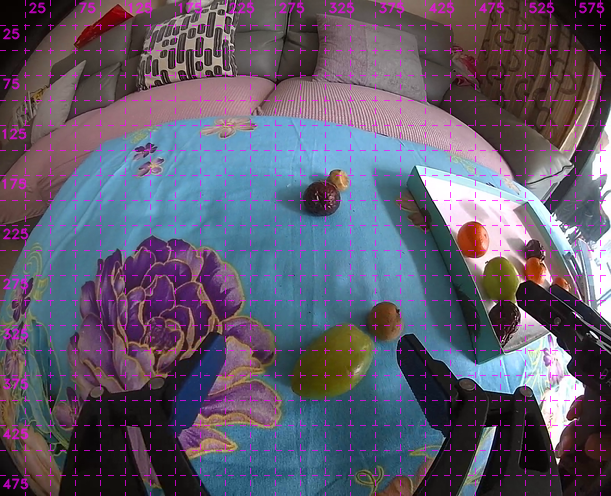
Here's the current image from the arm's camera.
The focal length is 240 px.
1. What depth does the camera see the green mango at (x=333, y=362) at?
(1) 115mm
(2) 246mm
1
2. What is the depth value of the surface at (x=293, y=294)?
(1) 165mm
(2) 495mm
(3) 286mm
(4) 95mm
1
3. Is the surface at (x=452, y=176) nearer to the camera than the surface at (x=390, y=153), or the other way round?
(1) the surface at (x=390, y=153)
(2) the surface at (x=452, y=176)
2
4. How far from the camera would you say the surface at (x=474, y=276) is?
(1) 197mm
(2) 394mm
1
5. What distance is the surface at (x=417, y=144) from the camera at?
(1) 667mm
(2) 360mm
2
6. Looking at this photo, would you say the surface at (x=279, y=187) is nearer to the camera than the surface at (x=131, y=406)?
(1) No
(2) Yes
1
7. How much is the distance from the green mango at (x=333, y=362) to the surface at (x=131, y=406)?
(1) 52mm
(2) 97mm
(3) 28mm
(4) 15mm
2
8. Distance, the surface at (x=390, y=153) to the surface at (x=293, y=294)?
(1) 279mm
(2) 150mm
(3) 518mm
1
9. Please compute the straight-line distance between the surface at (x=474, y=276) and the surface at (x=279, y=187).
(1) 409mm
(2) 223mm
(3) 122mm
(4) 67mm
2
